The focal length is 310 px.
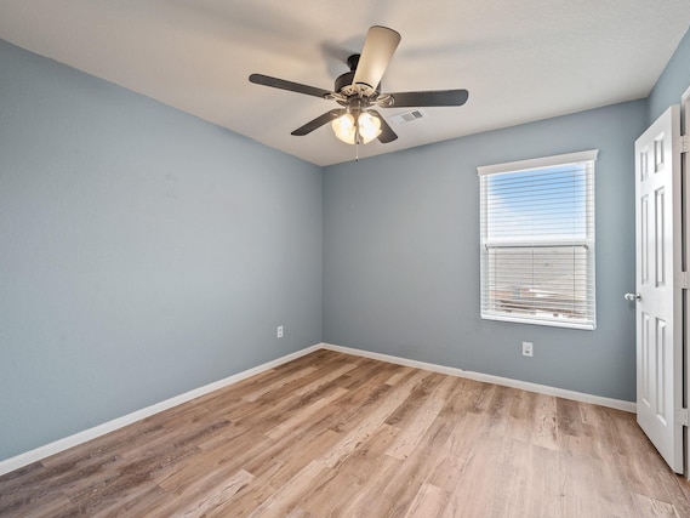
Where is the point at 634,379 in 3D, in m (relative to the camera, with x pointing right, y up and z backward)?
(2.33, -0.97, -2.57)

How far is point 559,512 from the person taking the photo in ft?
5.11

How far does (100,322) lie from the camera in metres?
2.21

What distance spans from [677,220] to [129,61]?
350cm

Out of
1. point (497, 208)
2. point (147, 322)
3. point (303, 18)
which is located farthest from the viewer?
point (497, 208)

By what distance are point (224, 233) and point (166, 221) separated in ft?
1.87

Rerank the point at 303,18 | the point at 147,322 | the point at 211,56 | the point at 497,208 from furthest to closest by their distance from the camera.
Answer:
the point at 497,208 > the point at 147,322 > the point at 211,56 > the point at 303,18

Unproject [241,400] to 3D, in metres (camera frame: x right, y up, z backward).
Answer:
(-0.91, -1.25, -2.74)

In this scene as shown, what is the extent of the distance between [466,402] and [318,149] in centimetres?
303

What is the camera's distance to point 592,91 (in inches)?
96.0

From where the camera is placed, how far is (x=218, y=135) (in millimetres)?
3023

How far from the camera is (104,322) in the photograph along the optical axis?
7.34 ft

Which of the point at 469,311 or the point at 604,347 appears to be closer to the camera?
the point at 604,347

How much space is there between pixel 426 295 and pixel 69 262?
3156mm

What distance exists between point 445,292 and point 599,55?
224 cm

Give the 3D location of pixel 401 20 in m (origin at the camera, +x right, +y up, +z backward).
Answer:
(0.31, 1.29, -1.70)

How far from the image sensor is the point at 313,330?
4251 mm

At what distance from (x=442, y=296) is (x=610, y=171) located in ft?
5.92

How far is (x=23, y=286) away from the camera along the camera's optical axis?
1.89 metres

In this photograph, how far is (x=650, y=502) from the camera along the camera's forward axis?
1.62m

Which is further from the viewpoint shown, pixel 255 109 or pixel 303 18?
pixel 255 109

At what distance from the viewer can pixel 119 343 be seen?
7.60 feet

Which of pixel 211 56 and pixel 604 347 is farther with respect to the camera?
pixel 604 347
